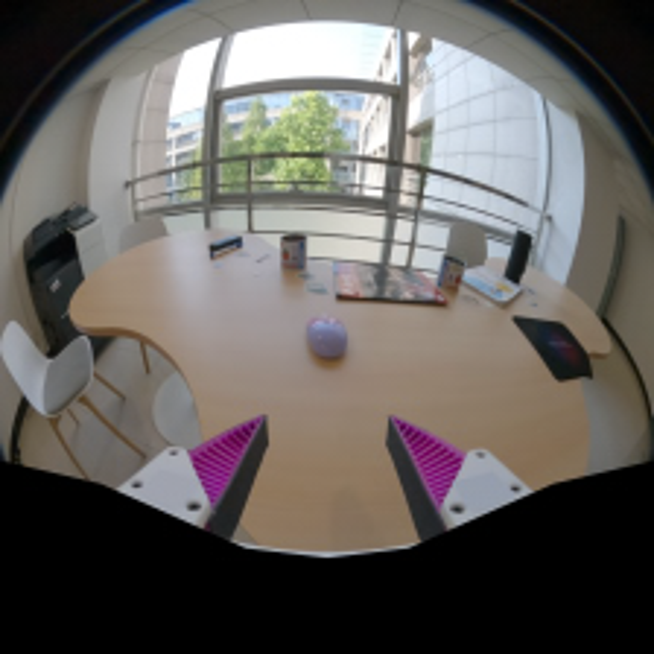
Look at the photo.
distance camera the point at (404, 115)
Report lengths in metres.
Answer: Around 1.328 m.
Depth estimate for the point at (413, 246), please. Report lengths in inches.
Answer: 73.5 in from the camera.
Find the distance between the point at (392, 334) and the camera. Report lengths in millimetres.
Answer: Somewhere near 467 mm.
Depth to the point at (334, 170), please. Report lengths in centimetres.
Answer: 165.0 cm.
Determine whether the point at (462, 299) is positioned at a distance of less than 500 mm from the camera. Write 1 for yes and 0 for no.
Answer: 0
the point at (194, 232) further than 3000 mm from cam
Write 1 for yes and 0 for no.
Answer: 0
